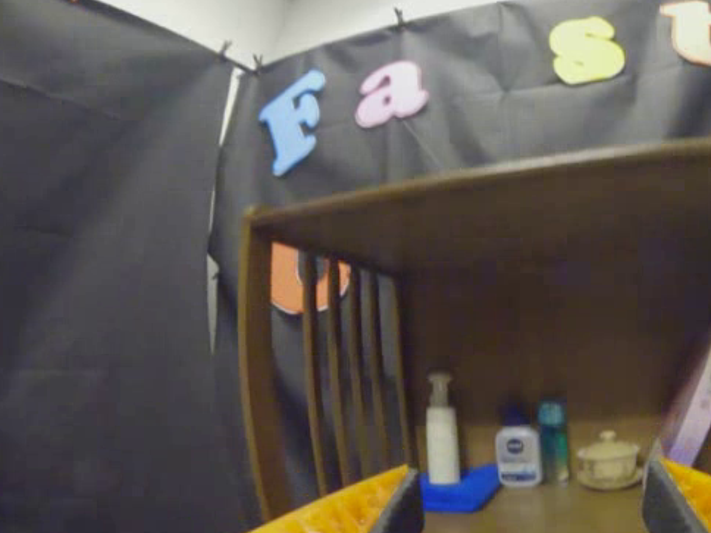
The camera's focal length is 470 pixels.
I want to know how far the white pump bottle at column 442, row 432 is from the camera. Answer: The depth is 24.3 inches.
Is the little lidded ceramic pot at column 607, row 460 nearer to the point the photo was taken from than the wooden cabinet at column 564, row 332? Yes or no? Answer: Yes.
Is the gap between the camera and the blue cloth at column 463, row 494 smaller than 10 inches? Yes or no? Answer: No.
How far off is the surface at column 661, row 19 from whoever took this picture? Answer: The surface at column 661, row 19 sits about 36.9 inches away.
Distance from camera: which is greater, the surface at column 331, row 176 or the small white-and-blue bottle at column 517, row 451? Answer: Farther: the surface at column 331, row 176
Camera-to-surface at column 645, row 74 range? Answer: Estimated at 36.7 inches.
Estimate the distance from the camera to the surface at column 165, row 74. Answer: I'd say 54.1 inches.
